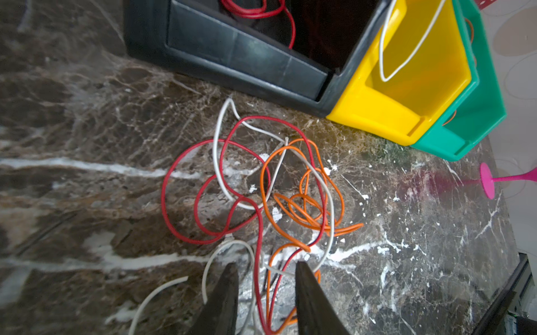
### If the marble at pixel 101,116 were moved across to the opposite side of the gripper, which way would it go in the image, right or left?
right

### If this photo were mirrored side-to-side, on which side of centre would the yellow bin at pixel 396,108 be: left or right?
left

